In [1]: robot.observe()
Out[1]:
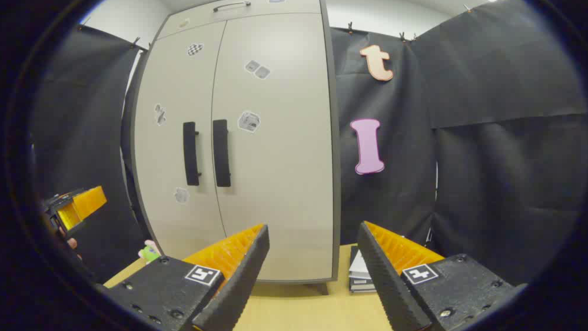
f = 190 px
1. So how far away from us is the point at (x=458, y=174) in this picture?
73 cm
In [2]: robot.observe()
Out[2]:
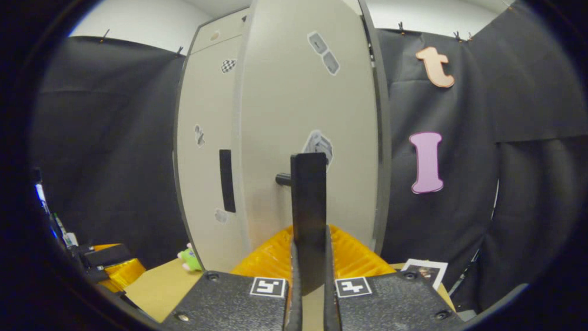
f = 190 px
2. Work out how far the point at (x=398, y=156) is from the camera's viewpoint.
77 cm
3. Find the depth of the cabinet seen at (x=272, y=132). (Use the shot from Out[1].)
39 cm
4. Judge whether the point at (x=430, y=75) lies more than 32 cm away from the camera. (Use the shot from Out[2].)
yes
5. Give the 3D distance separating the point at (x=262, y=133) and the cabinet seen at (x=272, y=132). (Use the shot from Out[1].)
2 cm
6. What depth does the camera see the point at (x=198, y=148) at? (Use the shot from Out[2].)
44 cm
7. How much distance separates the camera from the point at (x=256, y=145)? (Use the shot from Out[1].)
39 cm
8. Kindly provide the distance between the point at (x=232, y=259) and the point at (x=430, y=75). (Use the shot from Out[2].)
121 cm
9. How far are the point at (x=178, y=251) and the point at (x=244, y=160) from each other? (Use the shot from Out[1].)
41 cm
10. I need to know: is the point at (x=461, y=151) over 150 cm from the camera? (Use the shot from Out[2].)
no
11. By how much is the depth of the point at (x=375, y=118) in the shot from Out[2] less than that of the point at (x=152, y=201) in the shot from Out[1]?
13 cm
